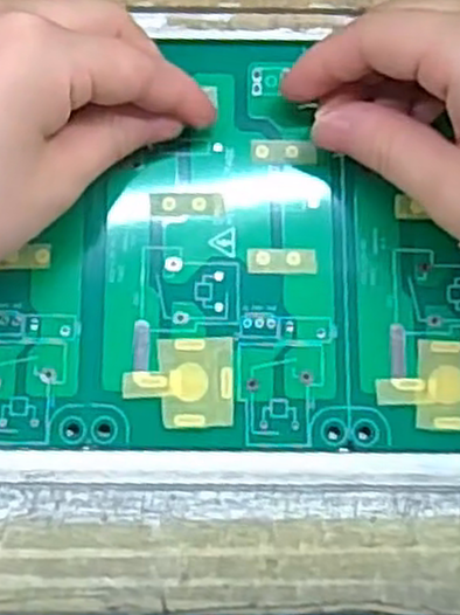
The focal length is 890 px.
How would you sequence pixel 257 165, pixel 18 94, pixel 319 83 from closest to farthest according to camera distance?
1. pixel 18 94
2. pixel 319 83
3. pixel 257 165

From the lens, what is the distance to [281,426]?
0.984 feet

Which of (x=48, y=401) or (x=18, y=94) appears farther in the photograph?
(x=48, y=401)

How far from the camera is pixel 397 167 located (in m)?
0.27

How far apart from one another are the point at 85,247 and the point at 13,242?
5.3 centimetres

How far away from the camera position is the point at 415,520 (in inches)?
11.43

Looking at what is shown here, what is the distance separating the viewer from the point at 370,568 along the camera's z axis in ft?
0.95

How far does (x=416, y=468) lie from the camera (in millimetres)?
297

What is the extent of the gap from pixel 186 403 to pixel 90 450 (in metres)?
0.03

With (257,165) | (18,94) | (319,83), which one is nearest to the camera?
(18,94)

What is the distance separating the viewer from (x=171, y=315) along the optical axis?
0.30 m

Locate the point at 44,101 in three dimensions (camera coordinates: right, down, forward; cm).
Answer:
(-4.9, -5.5, 23.0)

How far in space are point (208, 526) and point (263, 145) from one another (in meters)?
0.12

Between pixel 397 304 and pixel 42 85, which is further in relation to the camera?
pixel 397 304

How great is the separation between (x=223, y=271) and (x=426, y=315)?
6.9 cm

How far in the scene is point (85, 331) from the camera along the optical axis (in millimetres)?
297

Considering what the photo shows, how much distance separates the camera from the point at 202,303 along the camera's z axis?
0.30m

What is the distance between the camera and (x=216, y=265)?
0.987 feet

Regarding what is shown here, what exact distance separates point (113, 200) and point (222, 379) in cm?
7.0

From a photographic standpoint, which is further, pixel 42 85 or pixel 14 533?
pixel 14 533

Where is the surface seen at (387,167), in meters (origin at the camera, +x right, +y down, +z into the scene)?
(0.048, -0.042, 0.269)

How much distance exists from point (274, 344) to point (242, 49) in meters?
0.10

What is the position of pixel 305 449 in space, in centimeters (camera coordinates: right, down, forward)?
(2.4, 4.5, 30.1)
